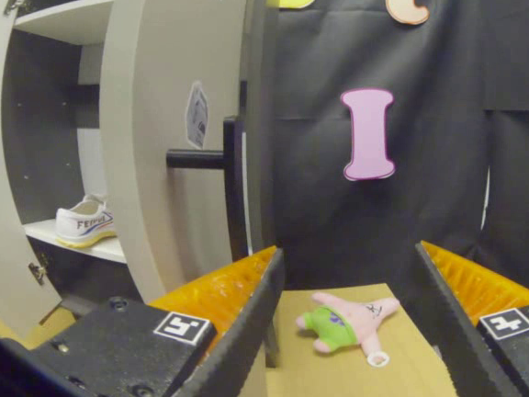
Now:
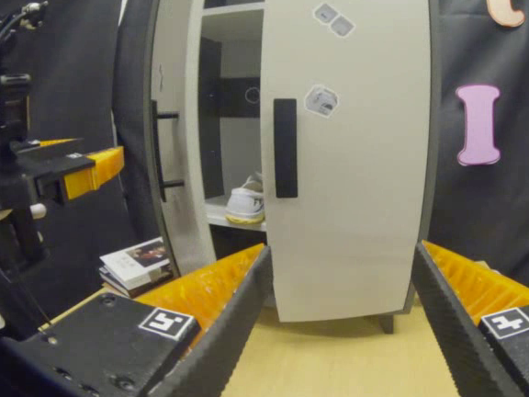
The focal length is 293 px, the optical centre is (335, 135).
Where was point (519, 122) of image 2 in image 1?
[418, 130]
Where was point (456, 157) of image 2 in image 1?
[342, 171]
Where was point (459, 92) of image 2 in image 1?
[345, 97]
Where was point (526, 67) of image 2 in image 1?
[428, 69]
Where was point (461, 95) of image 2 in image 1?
[347, 100]
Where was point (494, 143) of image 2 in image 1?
[387, 155]
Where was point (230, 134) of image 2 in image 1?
[87, 147]
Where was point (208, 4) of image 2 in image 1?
[68, 4]
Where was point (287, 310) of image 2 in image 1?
hidden
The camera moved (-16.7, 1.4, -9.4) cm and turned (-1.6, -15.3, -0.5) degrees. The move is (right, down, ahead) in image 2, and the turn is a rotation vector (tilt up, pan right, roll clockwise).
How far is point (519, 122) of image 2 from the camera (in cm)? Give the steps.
Match in image 1: (418, 130)
Lens distortion: too large to triangulate
Estimated depth ≈ 93.1 cm
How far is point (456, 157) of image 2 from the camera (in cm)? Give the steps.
Match in image 1: (342, 171)
Lens distortion: too large to triangulate
Estimated depth ≈ 99.5 cm
